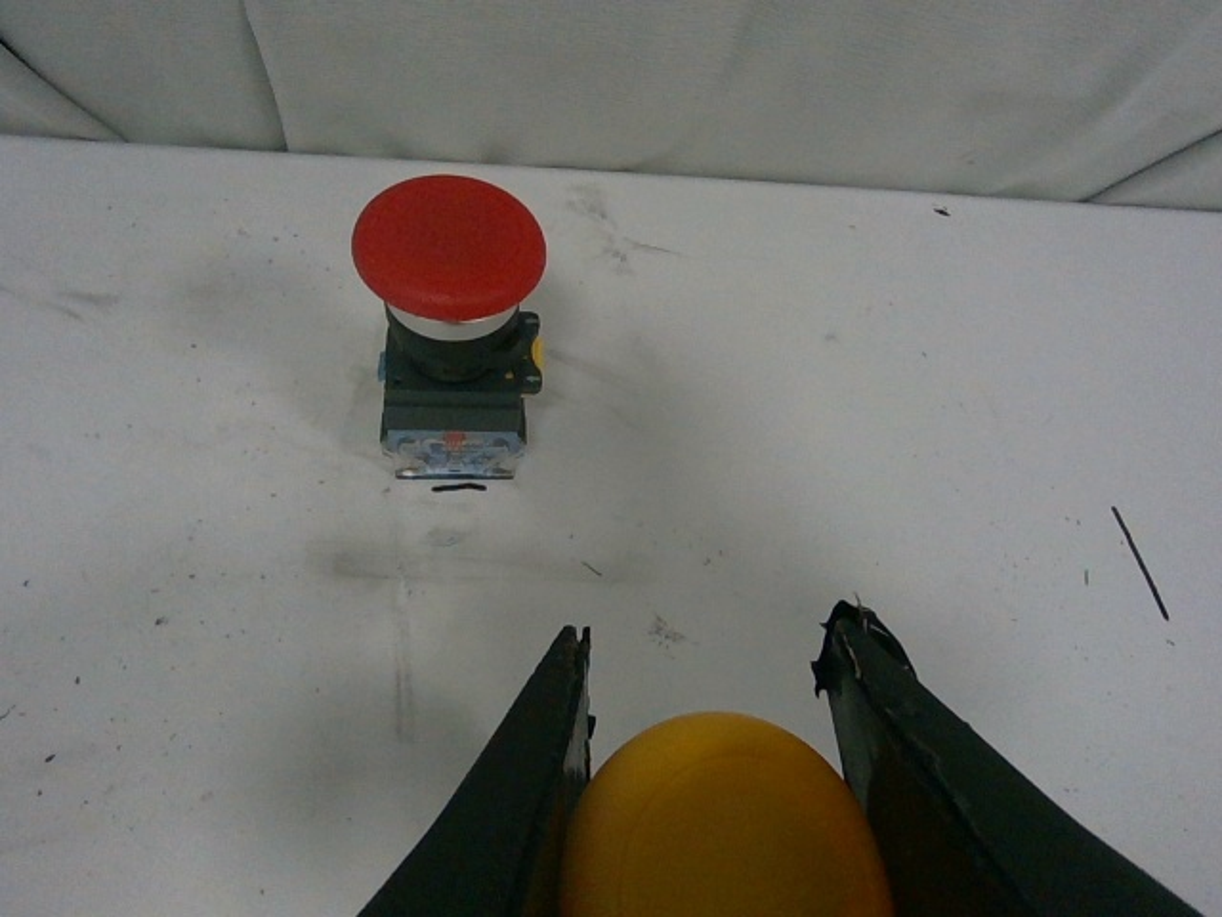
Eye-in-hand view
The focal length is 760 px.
from the camera's view, the yellow button @ 715,816 is, relative to the red button @ 447,247, on the right.
Toward the red button @ 447,247, the yellow button @ 715,816 must move in the image in this vertical direction: up.
the depth move for the yellow button @ 715,816 to reach the red button @ 447,247, relative to the camera, is farther
